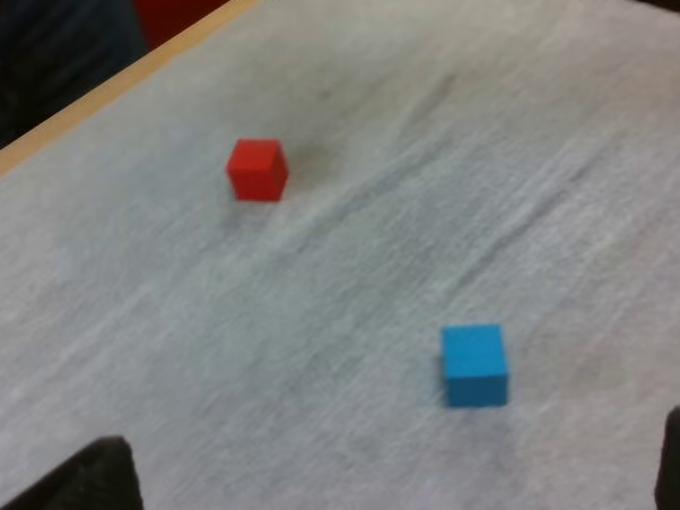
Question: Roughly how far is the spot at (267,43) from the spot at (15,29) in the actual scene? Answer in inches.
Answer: 11.6 inches.

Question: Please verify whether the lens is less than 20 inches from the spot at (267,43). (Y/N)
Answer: N.

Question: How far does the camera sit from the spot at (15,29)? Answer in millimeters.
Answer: 789 millimeters.

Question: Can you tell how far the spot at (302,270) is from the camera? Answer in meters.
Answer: 0.525 meters.

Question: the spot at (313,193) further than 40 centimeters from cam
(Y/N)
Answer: Y.

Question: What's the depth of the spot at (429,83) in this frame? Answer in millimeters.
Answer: 631 millimeters.

